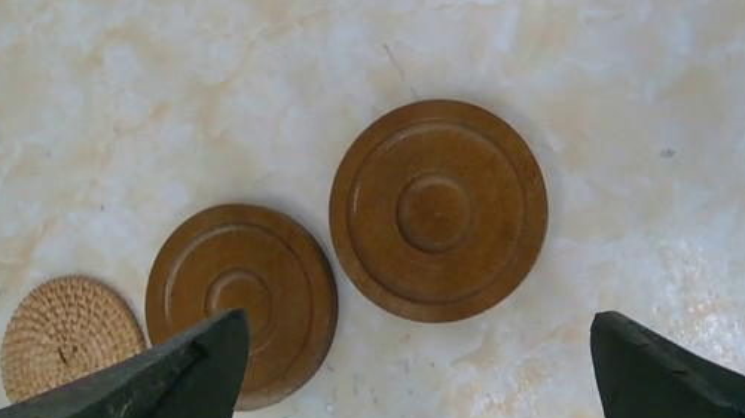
lateral offset of the small woven coaster at (72,326) from the gripper fingers?
Answer: 20.6 cm left
If the hand keeps moving straight where it points, how far until the fingertips are level with the small woven coaster at (72,326)?
Answer: 9.8 cm
